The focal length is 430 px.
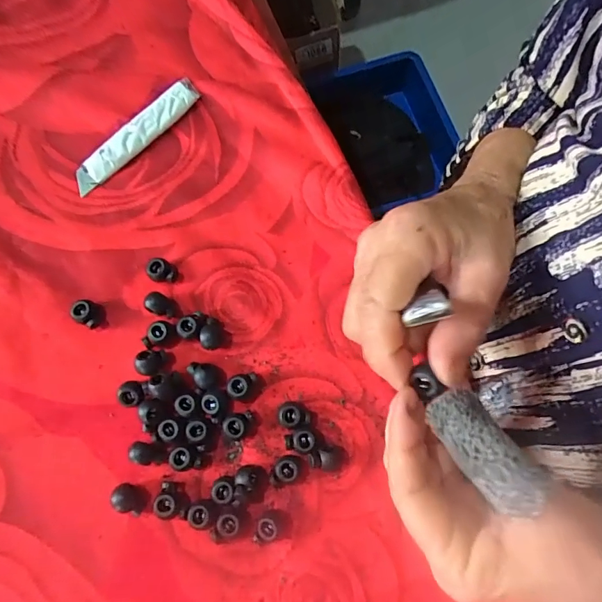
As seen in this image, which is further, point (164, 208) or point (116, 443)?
point (164, 208)

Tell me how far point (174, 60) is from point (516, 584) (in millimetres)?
377

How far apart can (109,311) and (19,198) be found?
0.354ft

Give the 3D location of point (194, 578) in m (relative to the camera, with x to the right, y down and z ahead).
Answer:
(-0.059, 0.153, 0.236)

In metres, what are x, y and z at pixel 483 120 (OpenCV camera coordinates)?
(0.124, -0.123, 0.290)

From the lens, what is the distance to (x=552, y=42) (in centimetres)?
25.0

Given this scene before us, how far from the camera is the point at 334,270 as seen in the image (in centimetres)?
27.4

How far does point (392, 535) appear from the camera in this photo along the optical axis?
235 mm

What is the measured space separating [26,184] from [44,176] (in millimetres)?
13

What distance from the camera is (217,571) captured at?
0.778 feet

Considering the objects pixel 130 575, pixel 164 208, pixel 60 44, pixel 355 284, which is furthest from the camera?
pixel 60 44

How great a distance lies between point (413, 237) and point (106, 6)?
328mm

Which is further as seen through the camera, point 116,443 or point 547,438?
point 116,443

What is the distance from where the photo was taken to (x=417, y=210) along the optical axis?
0.187 metres

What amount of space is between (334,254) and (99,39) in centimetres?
25.2

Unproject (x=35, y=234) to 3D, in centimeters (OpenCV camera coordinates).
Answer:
(-18.0, -4.5, 28.8)

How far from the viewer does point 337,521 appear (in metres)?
0.240

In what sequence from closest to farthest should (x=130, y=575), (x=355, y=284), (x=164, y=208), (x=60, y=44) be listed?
(x=355, y=284)
(x=130, y=575)
(x=164, y=208)
(x=60, y=44)

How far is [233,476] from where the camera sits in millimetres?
250

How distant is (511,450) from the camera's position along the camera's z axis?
6.25 inches

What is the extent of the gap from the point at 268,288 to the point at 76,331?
12.4 centimetres

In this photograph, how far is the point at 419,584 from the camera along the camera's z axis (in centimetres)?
22.7
